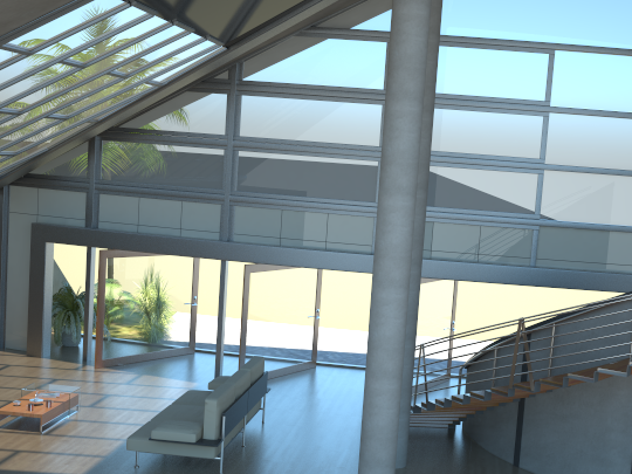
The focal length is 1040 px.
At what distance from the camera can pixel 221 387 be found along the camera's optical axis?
12568 mm

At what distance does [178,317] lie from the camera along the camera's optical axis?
1875 cm

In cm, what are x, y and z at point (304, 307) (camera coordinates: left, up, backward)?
(19, -122, -1807)

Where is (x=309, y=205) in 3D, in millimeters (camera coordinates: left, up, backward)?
(97, 502, -16711)

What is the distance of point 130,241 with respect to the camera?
17268 millimetres

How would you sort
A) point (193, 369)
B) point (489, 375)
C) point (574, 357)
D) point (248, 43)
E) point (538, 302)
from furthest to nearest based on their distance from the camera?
point (538, 302)
point (193, 369)
point (248, 43)
point (489, 375)
point (574, 357)

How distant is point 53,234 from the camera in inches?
699

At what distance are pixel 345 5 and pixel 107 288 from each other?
6022mm

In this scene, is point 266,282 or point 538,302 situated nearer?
point 266,282

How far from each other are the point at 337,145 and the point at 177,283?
4.15 metres

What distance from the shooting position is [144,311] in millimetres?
18108

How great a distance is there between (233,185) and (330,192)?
1.61 m

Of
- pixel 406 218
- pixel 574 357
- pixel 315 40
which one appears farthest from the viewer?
pixel 315 40

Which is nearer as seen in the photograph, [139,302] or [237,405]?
[237,405]

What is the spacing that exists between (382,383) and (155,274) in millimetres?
8634

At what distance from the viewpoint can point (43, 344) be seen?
1798 cm

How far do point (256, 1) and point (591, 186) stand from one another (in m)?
6.20

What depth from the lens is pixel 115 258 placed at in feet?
57.3

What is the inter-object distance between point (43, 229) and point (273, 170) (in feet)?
13.4

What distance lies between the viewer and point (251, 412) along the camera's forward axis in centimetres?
1393

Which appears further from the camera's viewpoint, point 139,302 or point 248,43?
point 139,302

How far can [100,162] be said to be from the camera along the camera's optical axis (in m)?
17.7

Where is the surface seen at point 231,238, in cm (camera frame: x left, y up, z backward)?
(137, -2, -1709)
